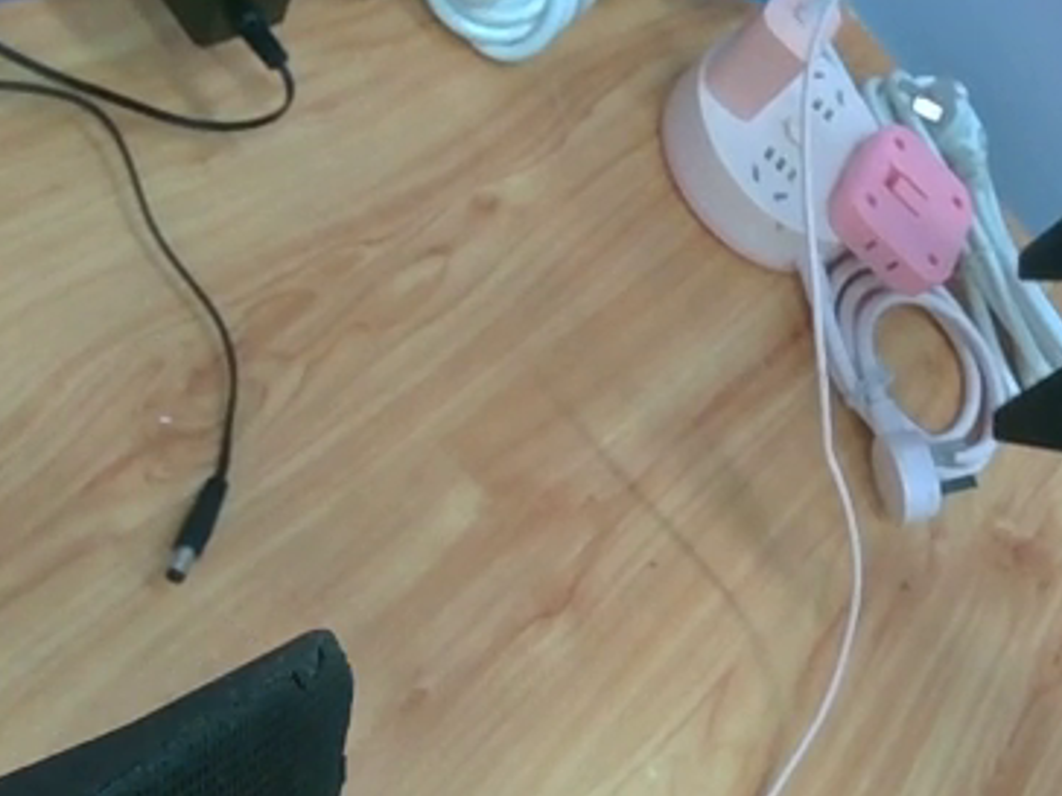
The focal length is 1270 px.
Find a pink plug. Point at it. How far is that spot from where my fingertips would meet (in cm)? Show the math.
Where the fingertips would meet: at (713, 651), depth: about 14.9 cm
Pink plug: at (900, 205), depth: about 51.7 cm
Forward = object depth - fingertip depth = 51.7 - 14.9 = 36.8 cm
Right of the fingertips: about 7.5 cm
Down from the fingertips: about -13.7 cm
Distance = sqrt(forward^2 + right^2 + down^2) = sqrt(36.8^2 + 7.5^2 + (-13.7)^2) = 40.0 cm
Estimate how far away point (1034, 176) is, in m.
0.689
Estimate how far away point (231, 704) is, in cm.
11.6
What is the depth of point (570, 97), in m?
0.495
